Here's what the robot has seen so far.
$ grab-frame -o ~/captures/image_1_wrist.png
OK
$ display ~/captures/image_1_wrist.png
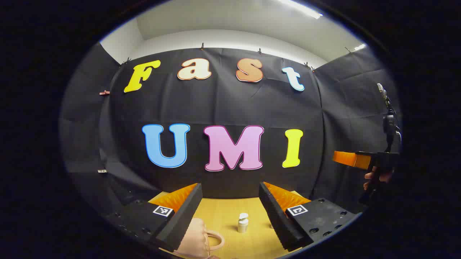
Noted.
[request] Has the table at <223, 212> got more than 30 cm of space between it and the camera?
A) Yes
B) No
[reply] A)
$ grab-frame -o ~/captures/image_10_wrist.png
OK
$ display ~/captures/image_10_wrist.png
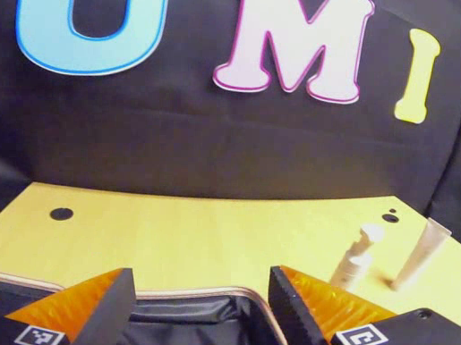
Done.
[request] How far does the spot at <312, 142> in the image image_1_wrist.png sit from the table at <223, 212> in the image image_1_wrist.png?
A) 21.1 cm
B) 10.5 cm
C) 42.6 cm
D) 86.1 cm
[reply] D)
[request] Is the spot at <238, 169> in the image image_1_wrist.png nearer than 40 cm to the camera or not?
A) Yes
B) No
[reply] B)
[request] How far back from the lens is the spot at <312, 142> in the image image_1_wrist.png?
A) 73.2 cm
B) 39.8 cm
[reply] A)
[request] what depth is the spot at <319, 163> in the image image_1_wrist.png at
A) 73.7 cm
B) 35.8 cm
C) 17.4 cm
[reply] A)
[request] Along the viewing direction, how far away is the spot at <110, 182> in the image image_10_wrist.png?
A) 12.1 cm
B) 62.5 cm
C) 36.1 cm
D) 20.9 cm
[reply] B)
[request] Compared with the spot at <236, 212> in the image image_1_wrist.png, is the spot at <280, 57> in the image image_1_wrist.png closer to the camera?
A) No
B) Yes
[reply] A)
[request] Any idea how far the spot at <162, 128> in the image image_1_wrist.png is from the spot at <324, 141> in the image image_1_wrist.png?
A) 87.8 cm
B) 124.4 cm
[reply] B)
